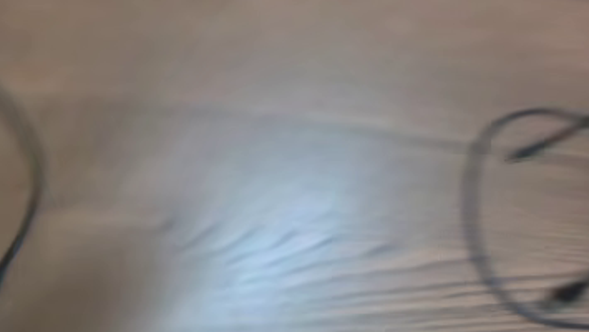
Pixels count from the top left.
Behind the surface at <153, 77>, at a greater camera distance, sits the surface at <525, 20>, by 3.7 inches.
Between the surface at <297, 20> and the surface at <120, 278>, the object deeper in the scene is the surface at <297, 20>.
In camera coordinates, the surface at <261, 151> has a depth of 16.8 inches.
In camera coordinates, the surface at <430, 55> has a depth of 18.8 inches.
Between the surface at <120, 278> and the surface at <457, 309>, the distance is 10.6 inches.
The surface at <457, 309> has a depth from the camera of 17.7 inches.
